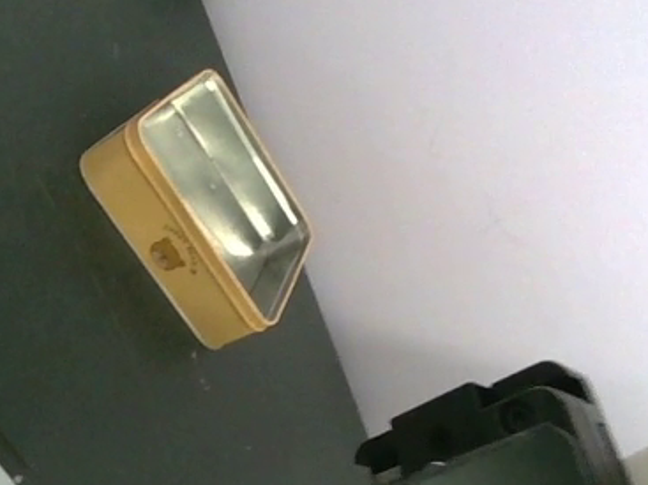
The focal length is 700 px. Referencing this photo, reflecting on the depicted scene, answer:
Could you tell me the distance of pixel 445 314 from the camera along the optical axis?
0.759 m

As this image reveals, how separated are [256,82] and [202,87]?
0.238m

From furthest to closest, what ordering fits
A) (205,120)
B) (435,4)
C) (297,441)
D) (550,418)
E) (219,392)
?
(435,4) > (205,120) > (297,441) > (219,392) > (550,418)

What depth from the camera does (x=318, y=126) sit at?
823mm

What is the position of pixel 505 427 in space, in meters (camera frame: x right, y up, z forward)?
(0.041, -0.042, 0.157)

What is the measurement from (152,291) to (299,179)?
35.9cm

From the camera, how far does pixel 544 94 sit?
73.2 centimetres

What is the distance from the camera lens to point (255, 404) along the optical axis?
56.0cm

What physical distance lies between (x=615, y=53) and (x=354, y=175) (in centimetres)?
28.2

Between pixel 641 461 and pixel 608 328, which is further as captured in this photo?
pixel 608 328

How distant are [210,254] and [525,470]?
0.382 metres

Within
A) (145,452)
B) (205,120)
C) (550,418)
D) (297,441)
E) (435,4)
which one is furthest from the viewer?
(435,4)

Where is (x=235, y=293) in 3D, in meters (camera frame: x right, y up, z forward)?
(-0.065, -0.038, 0.503)

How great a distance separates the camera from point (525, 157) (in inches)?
28.98

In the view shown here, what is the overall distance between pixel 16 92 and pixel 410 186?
0.442 metres

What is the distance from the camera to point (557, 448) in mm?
137

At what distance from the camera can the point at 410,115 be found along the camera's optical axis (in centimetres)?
78.3

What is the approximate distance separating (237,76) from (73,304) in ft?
1.668

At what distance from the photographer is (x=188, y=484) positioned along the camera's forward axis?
444 mm

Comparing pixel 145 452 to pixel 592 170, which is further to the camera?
pixel 592 170

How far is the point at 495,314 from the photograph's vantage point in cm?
74.1

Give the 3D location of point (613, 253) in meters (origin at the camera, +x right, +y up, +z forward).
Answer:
(0.279, -0.012, 0.701)

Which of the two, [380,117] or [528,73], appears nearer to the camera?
[528,73]
